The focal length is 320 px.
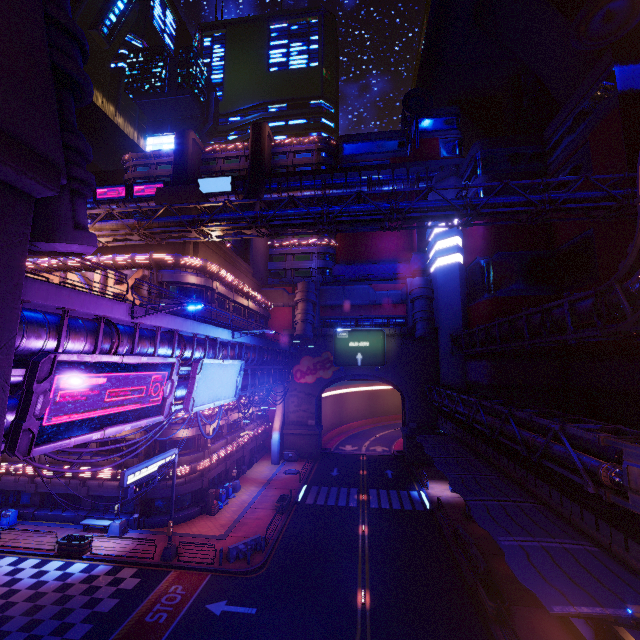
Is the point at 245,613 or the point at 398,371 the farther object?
the point at 398,371

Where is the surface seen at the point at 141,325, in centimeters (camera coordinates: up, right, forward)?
(-27, -892, 1598)

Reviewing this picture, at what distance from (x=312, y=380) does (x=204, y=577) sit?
2883cm

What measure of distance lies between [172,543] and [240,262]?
32.5 m

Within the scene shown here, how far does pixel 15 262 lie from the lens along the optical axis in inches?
315

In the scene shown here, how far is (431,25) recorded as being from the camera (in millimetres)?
62000

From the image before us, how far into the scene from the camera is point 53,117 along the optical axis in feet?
30.6

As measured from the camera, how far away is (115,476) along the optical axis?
26047 mm

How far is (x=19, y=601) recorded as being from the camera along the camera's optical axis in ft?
60.1

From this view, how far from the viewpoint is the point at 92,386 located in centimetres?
1140

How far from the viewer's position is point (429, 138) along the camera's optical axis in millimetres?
56438

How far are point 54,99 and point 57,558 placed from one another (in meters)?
28.6

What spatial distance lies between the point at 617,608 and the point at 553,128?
4441cm

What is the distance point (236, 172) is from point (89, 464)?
5740 cm

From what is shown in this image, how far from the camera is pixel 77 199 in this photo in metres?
10.7

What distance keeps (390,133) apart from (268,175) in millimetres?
26041

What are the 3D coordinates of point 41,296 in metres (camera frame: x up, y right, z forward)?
(0.72, -8.51, 9.77)

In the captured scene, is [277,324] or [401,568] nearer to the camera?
[401,568]

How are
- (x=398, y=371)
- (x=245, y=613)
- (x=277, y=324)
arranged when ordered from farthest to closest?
(x=277, y=324) > (x=398, y=371) > (x=245, y=613)

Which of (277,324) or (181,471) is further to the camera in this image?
(277,324)

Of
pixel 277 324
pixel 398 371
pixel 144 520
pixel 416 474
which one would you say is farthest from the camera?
pixel 277 324

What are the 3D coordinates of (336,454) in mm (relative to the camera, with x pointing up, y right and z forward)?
(-20425, 2506, 48594)

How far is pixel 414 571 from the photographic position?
21.0 m
